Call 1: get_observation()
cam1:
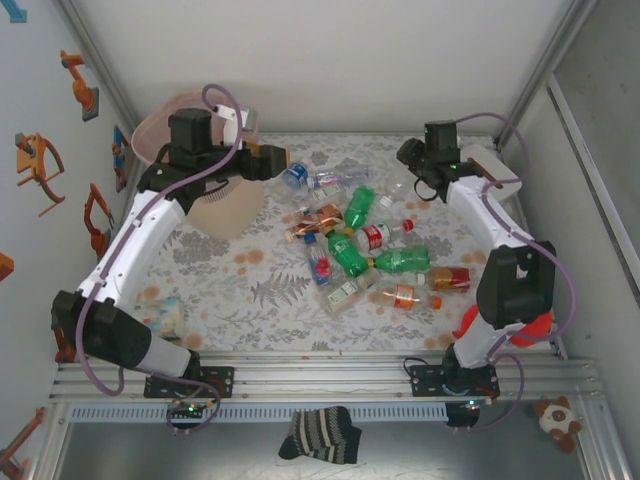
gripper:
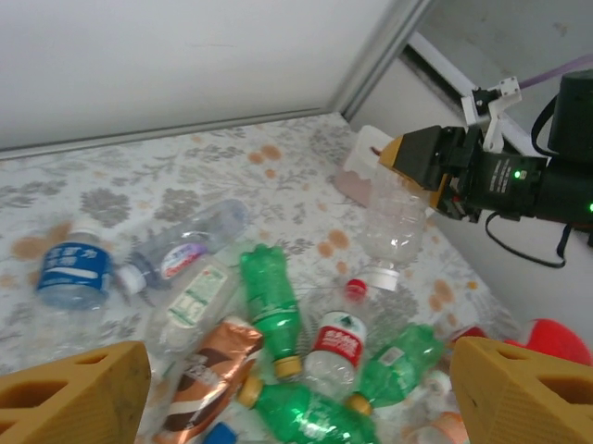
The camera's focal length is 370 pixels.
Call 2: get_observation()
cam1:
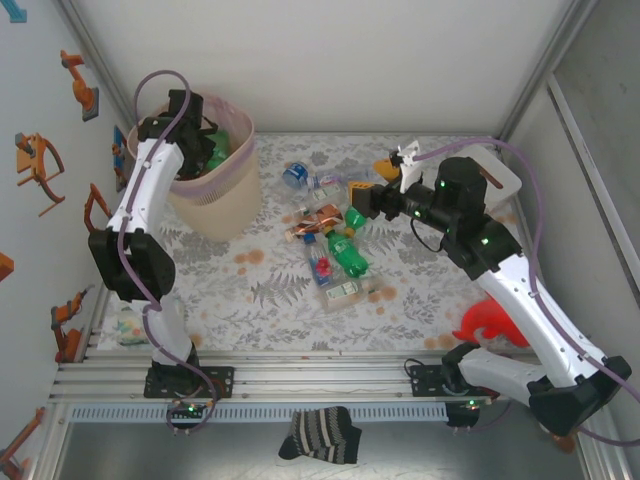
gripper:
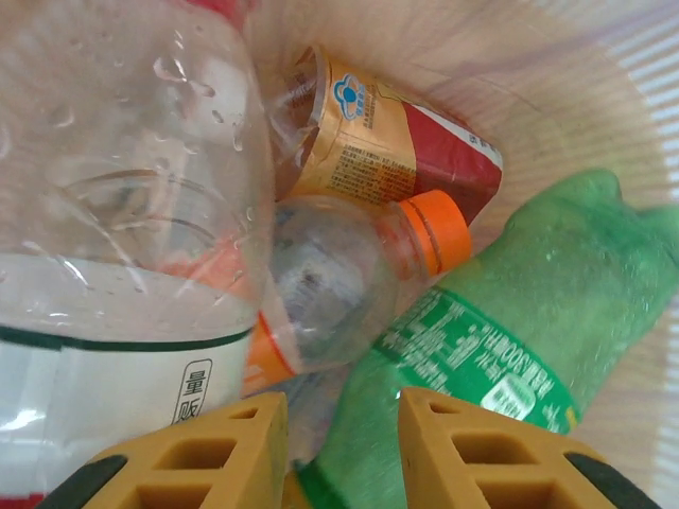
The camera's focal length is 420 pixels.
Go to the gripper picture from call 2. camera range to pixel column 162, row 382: 7.0 centimeters
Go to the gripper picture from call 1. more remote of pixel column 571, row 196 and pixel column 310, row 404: pixel column 310, row 404
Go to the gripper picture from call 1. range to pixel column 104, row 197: 47.0 centimeters
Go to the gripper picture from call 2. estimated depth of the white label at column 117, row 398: 6.5 centimeters
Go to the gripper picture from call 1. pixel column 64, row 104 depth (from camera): 48.7 centimeters
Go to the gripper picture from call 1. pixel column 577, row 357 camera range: 58.4 centimeters
